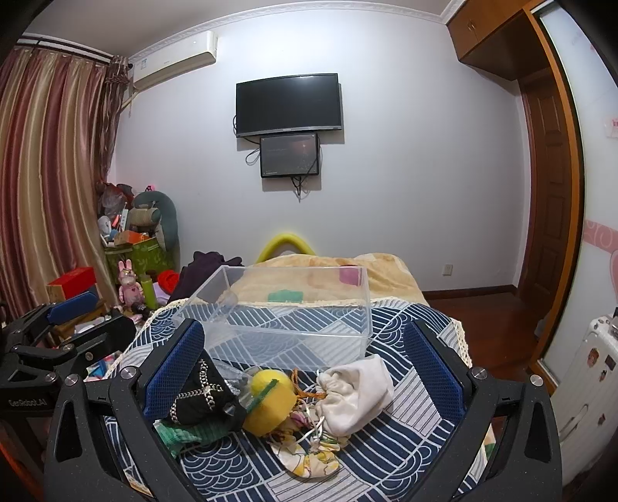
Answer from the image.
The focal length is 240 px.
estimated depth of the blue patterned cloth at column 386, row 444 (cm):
17
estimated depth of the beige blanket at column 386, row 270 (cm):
88
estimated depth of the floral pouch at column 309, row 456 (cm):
16
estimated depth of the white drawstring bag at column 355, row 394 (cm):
20
